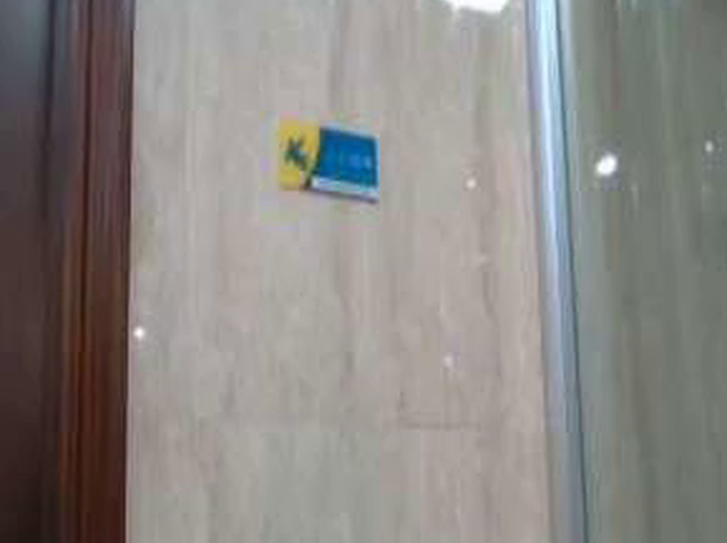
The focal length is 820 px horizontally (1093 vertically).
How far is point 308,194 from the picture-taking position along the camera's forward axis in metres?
1.000

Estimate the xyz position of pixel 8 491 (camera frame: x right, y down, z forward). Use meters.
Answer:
(-0.363, 0.175, 0.917)

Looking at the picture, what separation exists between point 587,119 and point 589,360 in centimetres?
26.1

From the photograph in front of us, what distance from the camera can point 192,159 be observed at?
965 mm

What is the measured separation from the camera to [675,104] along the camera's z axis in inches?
37.20

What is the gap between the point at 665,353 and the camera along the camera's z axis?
2.953 ft

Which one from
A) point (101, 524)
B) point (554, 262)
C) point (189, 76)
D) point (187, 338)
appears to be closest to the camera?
point (101, 524)

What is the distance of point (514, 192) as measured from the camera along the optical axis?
1.094 m

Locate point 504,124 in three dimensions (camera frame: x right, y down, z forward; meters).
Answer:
(0.197, -0.150, 1.115)

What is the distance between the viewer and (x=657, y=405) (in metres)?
0.904

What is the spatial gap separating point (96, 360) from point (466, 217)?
1.504 feet

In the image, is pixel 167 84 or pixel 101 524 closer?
pixel 101 524

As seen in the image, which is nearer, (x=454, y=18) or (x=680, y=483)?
(x=680, y=483)

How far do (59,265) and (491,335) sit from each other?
0.491 metres

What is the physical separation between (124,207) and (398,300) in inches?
12.20

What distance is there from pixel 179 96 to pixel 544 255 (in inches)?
18.45

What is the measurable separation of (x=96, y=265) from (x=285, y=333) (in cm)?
19.7

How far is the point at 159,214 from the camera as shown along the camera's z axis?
94.0 cm

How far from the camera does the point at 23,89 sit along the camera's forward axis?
1.020m

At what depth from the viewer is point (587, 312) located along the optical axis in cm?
105.1

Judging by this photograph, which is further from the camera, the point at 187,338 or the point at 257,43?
the point at 257,43

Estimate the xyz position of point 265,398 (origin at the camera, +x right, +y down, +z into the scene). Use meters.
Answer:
(-0.102, 0.106, 0.928)

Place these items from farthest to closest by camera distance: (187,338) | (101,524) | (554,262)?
(554,262) > (187,338) > (101,524)
